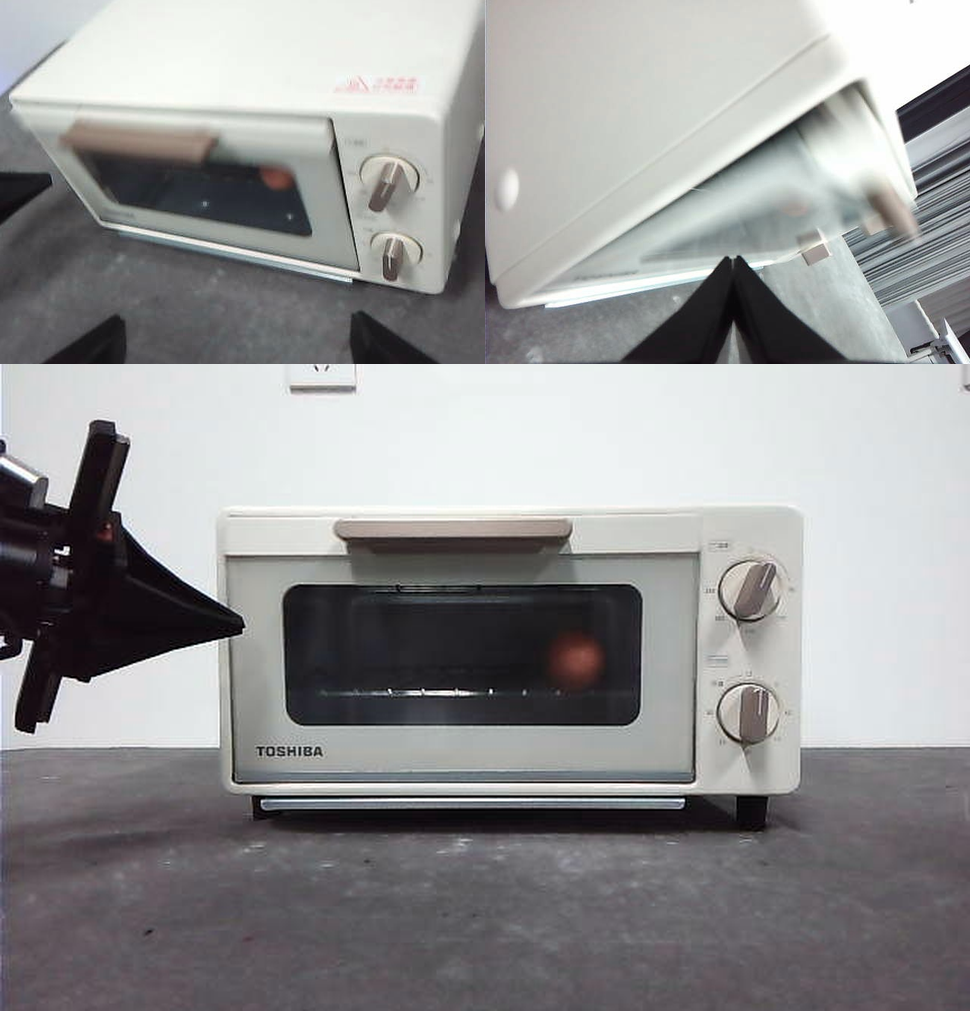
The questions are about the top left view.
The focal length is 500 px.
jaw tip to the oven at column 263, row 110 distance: 22.3cm
